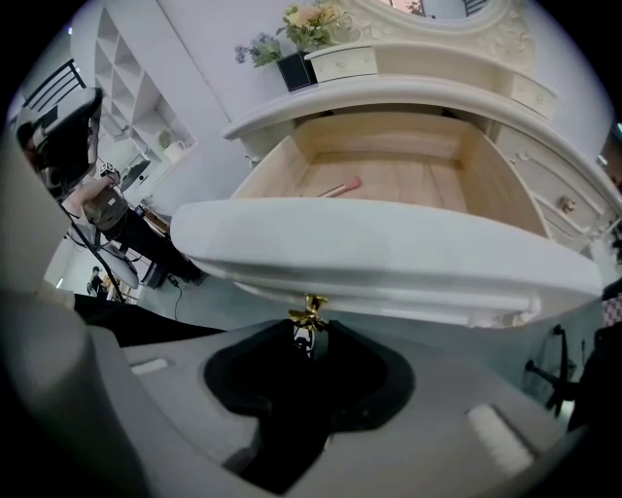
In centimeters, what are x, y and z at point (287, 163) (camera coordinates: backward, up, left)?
(-19.4, 12.1, 3.6)

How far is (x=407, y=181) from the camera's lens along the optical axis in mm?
183

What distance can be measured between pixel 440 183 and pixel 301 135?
0.803ft

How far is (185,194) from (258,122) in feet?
2.19

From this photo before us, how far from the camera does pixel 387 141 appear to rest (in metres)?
0.23

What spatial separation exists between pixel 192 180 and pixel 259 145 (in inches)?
24.62

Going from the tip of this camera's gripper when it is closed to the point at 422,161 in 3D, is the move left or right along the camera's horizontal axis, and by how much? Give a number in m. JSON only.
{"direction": "right", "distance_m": 0.206}

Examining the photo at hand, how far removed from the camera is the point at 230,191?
82.8cm

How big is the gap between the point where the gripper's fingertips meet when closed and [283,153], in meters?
0.20

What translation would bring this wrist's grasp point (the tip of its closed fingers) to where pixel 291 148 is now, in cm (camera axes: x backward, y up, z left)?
(-8.9, 20.2, 2.5)

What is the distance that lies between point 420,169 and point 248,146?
0.34 m

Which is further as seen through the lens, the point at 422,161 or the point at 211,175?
the point at 211,175

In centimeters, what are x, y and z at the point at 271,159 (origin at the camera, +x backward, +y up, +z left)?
(-16.8, 11.4, 5.2)

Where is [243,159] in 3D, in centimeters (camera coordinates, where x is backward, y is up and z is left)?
(-84.2, 59.1, 45.8)

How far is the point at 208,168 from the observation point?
0.66m

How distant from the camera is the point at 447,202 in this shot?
0.521 ft

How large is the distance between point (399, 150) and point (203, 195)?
88.9cm

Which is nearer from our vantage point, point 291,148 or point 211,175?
point 291,148

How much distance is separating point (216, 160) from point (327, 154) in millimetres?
789

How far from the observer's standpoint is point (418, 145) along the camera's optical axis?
209 mm

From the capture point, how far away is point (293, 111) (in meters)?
0.17

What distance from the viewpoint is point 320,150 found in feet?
0.82

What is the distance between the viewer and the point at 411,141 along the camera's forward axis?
20.9cm
